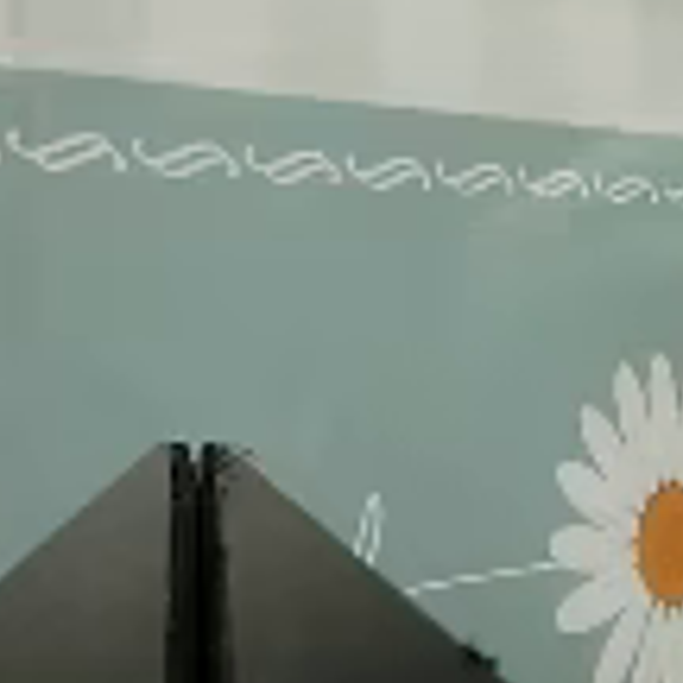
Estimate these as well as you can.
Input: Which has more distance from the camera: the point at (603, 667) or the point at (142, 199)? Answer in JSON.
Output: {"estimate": "point at (603, 667)"}
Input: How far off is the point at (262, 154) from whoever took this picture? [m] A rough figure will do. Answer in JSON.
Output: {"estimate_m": 0.39}
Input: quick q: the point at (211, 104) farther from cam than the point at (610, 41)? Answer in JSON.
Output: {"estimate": false}
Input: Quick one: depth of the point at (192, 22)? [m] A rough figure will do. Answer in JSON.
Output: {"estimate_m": 0.38}
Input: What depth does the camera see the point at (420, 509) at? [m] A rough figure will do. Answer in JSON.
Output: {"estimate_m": 0.42}
